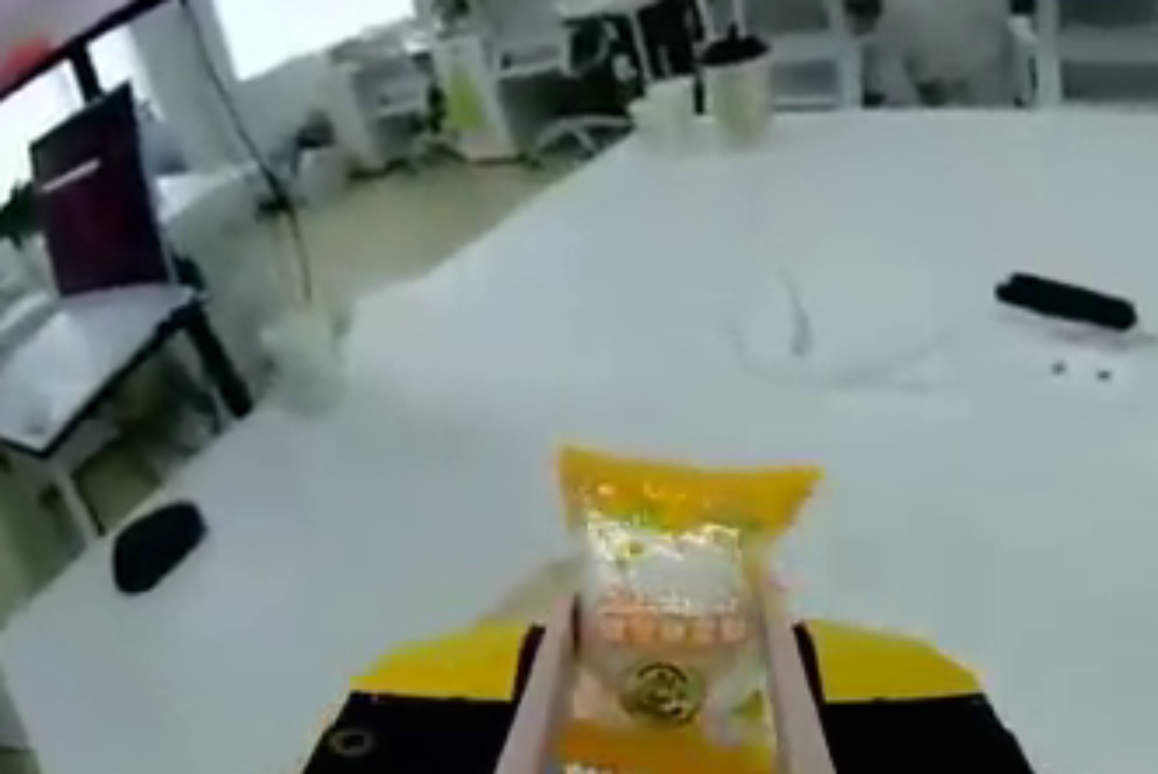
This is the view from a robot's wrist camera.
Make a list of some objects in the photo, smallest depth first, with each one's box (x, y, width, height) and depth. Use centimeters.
black computer mouse: [112, 501, 94, 94]; 46.8 cm
white cup: [259, 301, 87, 116]; 60.8 cm
black computer monitor: [31, 88, 140, 206]; 67.9 cm
white cup: [703, 56, 70, 91]; 93.2 cm
white cup: [630, 77, 66, 74]; 103.5 cm

